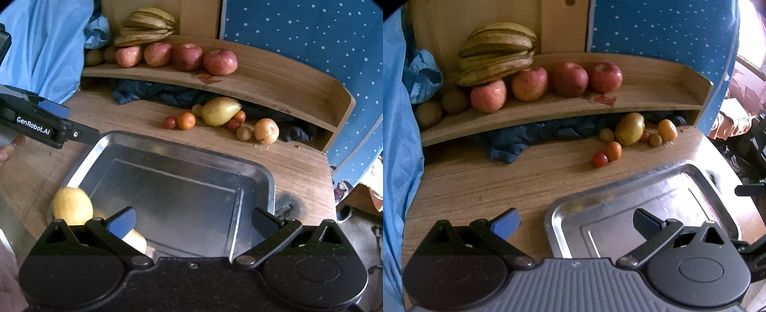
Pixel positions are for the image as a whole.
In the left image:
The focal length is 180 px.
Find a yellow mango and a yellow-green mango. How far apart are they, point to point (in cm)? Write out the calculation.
Yellow mango: pixel (71, 205), depth ≈ 16.3 cm
Yellow-green mango: pixel (220, 111), depth ≈ 29.4 cm
Gap in the image plane ≈ 22.8 cm
Depth gap = 29.4 − 16.3 = 13.1 cm
Total distance = √(gap in the image plane² + depth gap²) = √(22.8² + 13.1²) = 26.3 cm
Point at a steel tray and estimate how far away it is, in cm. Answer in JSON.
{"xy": [268, 182], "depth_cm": 23.2}
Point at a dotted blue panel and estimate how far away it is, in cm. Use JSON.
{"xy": [311, 48], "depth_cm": 25.6}
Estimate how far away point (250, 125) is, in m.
0.337
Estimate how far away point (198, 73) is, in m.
0.337
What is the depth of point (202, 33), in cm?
32.6
